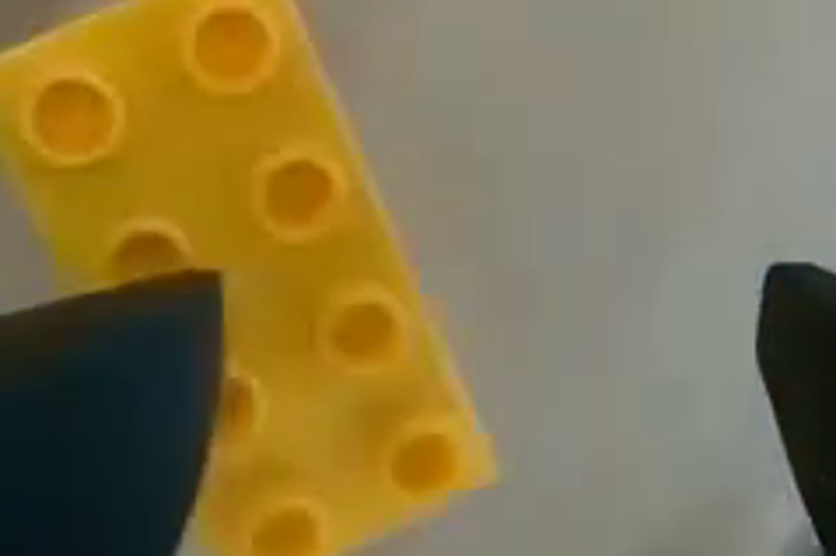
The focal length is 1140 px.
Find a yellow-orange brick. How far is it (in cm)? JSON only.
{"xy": [159, 113], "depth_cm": 11.8}
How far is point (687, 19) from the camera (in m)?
0.155
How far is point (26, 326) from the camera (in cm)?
9.1
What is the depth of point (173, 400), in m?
0.096
